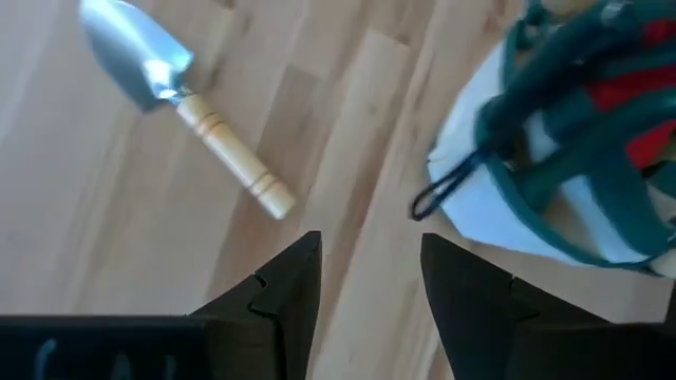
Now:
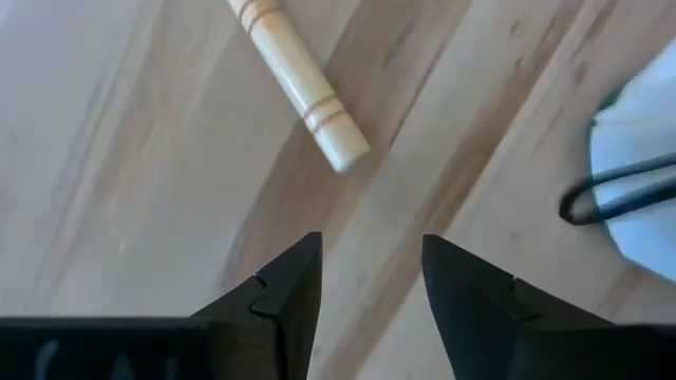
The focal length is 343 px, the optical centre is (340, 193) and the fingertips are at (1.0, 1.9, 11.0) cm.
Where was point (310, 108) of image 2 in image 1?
[253, 182]
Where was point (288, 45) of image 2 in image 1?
[233, 145]
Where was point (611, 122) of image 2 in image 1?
[437, 158]
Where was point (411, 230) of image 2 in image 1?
[334, 248]
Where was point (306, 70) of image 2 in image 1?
[248, 158]
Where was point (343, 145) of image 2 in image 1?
[280, 202]
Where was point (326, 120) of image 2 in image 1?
[267, 188]
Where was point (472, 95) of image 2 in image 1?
[354, 156]
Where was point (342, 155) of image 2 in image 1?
[280, 209]
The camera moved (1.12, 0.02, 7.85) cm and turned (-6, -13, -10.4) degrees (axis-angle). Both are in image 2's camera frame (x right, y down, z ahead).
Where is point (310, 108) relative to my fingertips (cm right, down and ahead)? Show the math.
In image 1: (253, 182)
Lens distortion: small
With the camera's turn undone = (253, 182) rotated by (6, 13, 10.4) degrees = (338, 138)
Parallax in y = 138 - 108 = 30 px
Pixels from centre = 138 - 193 = -55 px
Depth = (focal length · move down - pixels from centre · move ahead) / parallax = (343 · 0.02 - (-55) · 7.85) / 30 = (6.86 - (-431.75)) / 30 = 438.61 / 30 = 14.6 cm
Right of the camera = (x - centre x) · depth / focal length = (310 - 340) · 14.6 / 343 = -1.3 cm
Down from the camera = (y - centre y) · depth / focal length = (108 - 193) · 14.6 / 343 = -3.6 cm
Offset = (right, down, depth) - fingertips = (-1.3, -3.6, 14.6) - (1.0, 1.9, 11.0) = (-2.3, -5.5, 3.6) cm
If I closed now, would that point be between the fingertips? no
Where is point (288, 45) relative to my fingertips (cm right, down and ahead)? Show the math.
In image 1: (233, 145)
Lens distortion: small
With the camera's turn undone = (233, 145) rotated by (6, 13, 10.4) degrees = (326, 99)
Parallax in y = 99 - 45 = 54 px
Pixels from centre = 99 - 193 = -94 px
Depth = (focal length · move down - pixels from centre · move ahead) / parallax = (343 · 0.02 - (-94) · 7.85) / 54 = (6.86 - (-737.9)) / 54 = 744.76 / 54 = 13.8 cm
Right of the camera = (x - centre x) · depth / focal length = (288 - 340) · 13.8 / 343 = -2.1 cm
Down from the camera = (y - centre y) · depth / focal length = (45 - 193) · 13.8 / 343 = -6.0 cm
Offset = (right, down, depth) - fingertips = (-2.1, -6.0, 13.8) - (1.0, 1.9, 11.0) = (-3.1, -7.9, 2.8) cm
If I closed now, would that point be between the fingertips? no
